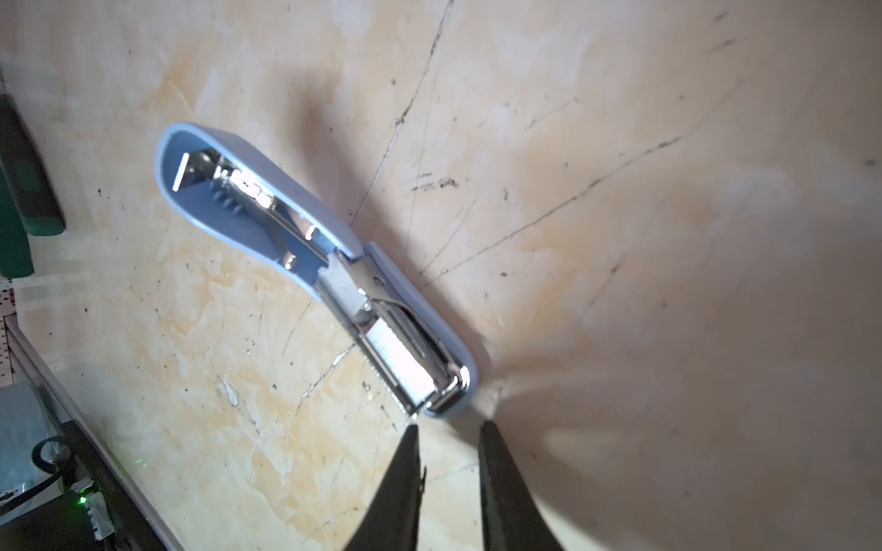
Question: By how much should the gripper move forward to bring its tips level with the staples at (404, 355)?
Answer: 1.0 centimetres

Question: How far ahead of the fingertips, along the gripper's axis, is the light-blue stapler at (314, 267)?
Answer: 2.9 centimetres

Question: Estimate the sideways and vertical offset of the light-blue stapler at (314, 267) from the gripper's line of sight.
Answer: 4.2 centimetres left and 4.3 centimetres up

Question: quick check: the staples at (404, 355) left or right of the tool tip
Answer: left

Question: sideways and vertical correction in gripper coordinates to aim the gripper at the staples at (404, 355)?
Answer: 1.2 centimetres left and 2.5 centimetres up

